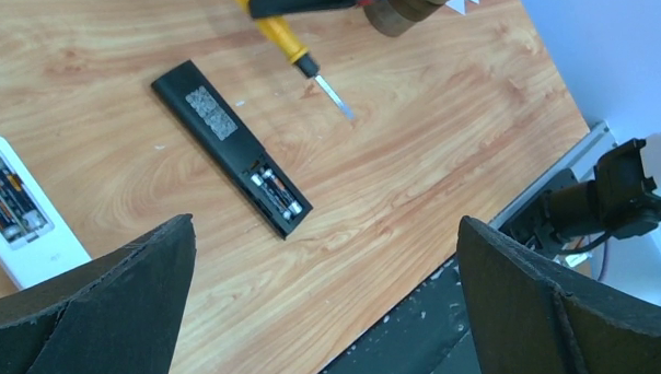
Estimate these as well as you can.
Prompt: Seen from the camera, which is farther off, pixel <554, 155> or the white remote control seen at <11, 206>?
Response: pixel <554, 155>

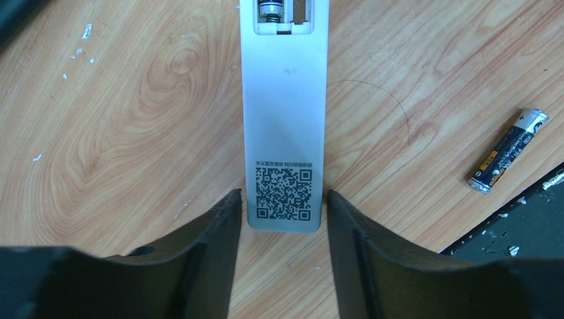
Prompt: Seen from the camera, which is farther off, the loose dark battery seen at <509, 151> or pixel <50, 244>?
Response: pixel <50, 244>

